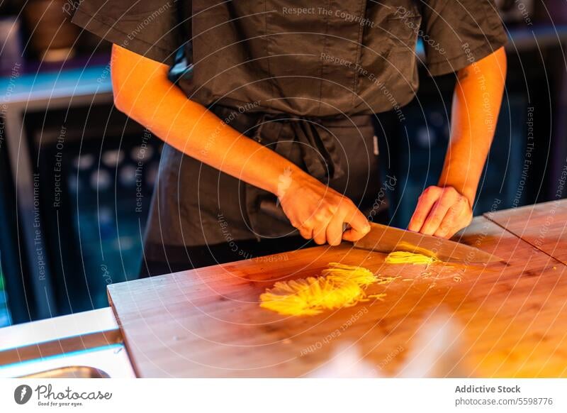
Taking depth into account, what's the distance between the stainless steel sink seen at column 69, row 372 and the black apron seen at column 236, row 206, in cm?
39.7 cm
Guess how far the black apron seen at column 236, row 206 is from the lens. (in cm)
148.3 cm
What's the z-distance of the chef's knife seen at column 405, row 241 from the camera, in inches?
53.5 in
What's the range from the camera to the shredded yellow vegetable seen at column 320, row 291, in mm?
1273 mm
